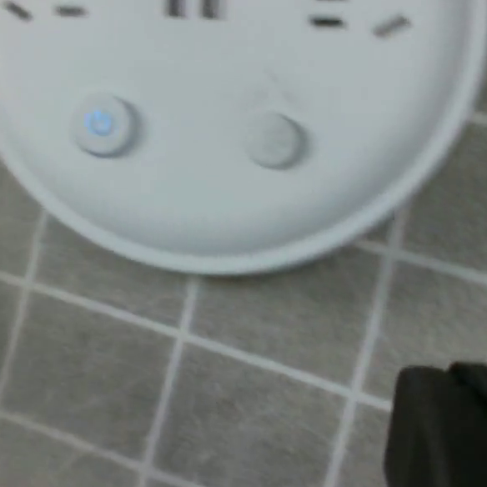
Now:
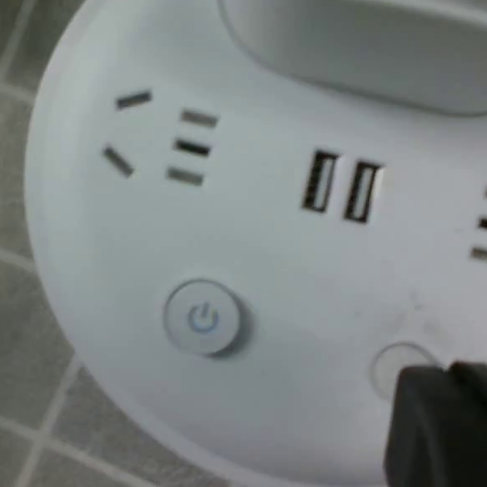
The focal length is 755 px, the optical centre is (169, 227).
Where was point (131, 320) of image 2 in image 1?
[46, 138]
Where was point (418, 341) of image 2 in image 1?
[278, 109]
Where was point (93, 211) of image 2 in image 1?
[5, 57]
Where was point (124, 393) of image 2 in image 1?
[52, 200]
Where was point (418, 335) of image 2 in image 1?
[278, 104]
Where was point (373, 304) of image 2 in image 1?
[236, 84]
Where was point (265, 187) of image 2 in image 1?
[134, 6]
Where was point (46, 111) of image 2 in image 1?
out of view
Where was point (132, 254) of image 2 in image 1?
[39, 85]
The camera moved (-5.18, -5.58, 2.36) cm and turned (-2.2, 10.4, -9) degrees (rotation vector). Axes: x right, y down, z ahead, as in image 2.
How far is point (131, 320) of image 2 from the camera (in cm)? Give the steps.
Same point in image 1: (46, 138)
Lens distortion: small
Without the rotation = (46, 138) rotated by (2.2, -10.4, 9) degrees = (-82, 73)
Parallax in y = 73 - 320 = -247 px
Pixels from centre = 73 - 227 = -154 px
Depth = (focal length * move down - pixels from centre * move ahead) / parallax = (755 * (-5.58) - (-154) * 2.36) / (-247) = (-4212.9 - (-363.44)) / (-247) = -3849.46 / (-247) = 15.6 cm
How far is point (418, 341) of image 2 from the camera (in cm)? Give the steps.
Same point in image 1: (278, 109)
Lens distortion: small
Without the rotation = (278, 109) rotated by (2.2, -10.4, 9) degrees = (160, 88)
Parallax in x = 160 - 418 = -258 px
Pixels from centre = 160 - 169 = -9 px
Depth = (focal length * move right - pixels from centre * move ahead) / parallax = (755 * (-5.18) - (-9) * 2.36) / (-258) = (-3910.9 - (-21.24)) / (-258) = -3889.66 / (-258) = 15.1 cm
